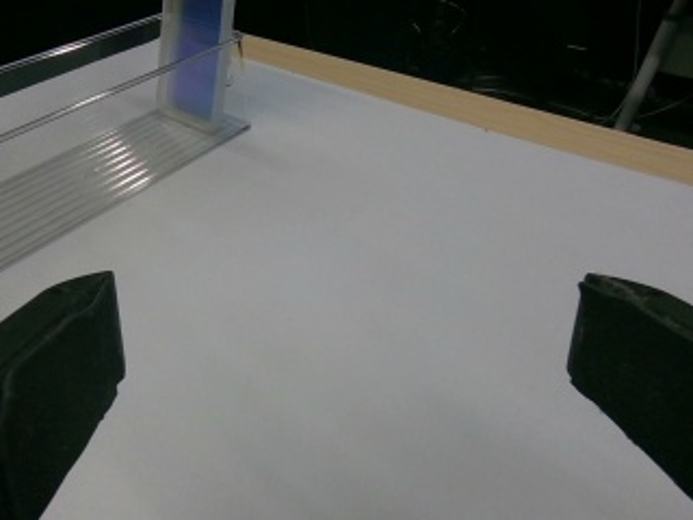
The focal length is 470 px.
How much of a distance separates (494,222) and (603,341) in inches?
8.50

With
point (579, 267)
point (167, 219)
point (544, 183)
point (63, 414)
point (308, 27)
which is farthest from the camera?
point (308, 27)

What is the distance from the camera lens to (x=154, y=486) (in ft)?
0.580

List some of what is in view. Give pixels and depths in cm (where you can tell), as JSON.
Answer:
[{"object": "case", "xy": [200, 57]}, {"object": "tray", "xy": [40, 196], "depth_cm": 30.8}]

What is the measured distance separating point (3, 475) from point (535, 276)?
25.5cm

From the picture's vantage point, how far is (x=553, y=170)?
0.336m

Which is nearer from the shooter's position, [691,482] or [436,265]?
[691,482]

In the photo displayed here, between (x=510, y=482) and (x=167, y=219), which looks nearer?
(x=510, y=482)

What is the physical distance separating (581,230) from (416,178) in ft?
0.345

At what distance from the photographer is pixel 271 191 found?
0.317 meters

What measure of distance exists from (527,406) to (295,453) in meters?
0.101

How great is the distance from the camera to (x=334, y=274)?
0.860 feet

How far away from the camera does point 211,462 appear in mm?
185

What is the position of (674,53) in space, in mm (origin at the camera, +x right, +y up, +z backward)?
(870, 552, -1337)

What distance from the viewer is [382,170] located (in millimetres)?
336

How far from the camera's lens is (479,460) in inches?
7.49

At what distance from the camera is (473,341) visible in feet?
0.761

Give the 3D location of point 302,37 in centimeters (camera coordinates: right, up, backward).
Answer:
(-14.4, 71.1, -149.4)
